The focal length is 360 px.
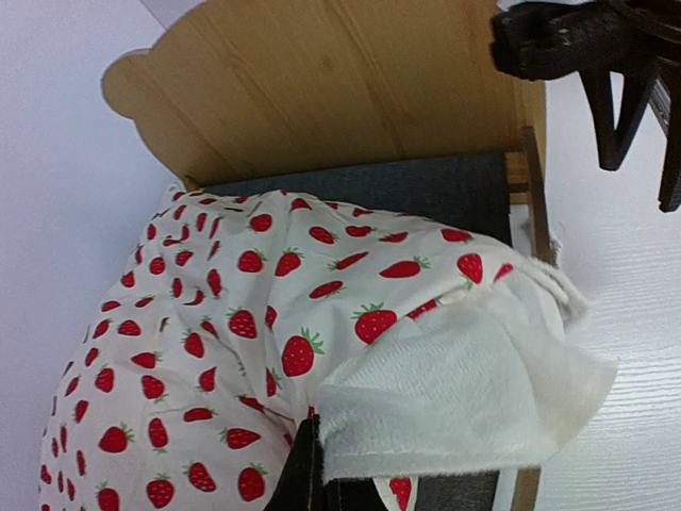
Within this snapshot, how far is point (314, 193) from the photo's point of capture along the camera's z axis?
12.62 inches

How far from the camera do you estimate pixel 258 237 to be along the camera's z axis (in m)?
0.241

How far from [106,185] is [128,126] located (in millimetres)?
116

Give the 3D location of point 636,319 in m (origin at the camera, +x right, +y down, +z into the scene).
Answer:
(0.247, 0.057, 0.216)

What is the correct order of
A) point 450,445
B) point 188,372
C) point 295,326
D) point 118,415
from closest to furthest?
1. point 450,445
2. point 295,326
3. point 118,415
4. point 188,372

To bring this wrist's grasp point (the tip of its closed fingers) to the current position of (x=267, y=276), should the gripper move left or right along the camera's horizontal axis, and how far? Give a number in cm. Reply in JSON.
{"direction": "left", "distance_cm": 3.8}

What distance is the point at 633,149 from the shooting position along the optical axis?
0.275 metres

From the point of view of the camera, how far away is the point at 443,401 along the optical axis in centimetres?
9.7

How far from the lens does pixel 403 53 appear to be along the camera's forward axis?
209 millimetres

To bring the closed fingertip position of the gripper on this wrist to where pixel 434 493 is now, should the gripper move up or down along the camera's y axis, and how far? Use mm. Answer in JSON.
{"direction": "down", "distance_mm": 87}

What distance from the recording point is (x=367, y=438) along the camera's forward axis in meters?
0.080

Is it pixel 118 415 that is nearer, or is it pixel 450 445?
pixel 450 445

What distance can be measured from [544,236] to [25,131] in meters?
0.603

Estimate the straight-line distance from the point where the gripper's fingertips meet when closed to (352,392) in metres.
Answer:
0.015

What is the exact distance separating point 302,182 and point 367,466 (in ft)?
0.946

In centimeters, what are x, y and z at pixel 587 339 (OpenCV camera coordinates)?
(20.3, 7.1, 23.1)

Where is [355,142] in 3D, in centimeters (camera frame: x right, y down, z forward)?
(2.2, -9.0, 29.5)

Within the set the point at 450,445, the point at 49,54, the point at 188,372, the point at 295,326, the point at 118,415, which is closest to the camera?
the point at 450,445

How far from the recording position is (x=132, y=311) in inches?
10.02

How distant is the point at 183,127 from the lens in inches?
12.66

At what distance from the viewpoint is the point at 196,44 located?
0.229m

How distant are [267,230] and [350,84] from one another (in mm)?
120

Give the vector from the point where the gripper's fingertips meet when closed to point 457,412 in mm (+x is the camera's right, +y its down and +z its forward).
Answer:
(37, -5, 1)

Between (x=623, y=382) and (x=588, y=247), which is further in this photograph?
(x=588, y=247)

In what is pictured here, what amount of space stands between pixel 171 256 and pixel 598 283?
35.9 centimetres
